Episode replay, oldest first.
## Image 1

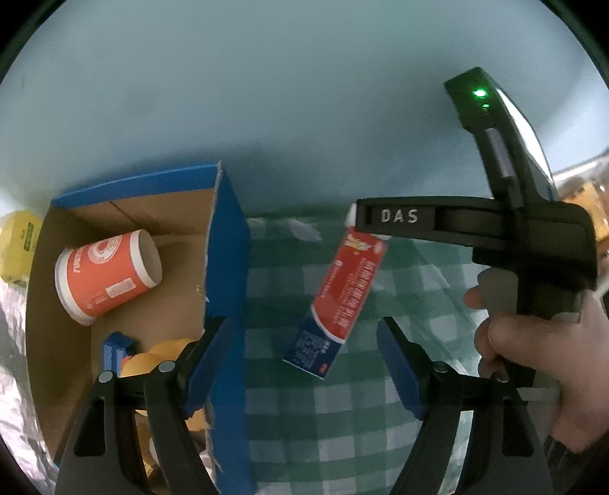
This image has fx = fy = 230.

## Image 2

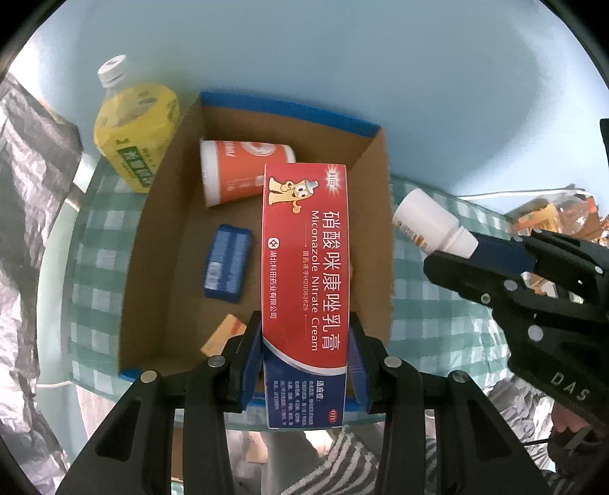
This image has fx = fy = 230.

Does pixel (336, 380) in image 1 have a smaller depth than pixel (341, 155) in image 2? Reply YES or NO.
YES.
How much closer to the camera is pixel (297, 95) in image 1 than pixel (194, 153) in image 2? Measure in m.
0.131m.
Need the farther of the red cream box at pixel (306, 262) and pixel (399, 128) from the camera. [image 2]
Pixel (399, 128).
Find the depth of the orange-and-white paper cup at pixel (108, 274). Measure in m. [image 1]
Approx. 0.153m.
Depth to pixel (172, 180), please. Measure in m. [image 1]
Approx. 0.147m.
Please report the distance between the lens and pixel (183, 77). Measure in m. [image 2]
Approx. 0.189m.
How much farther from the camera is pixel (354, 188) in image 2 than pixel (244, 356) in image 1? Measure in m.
0.097m.
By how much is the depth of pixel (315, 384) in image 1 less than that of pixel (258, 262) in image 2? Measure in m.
0.076m.
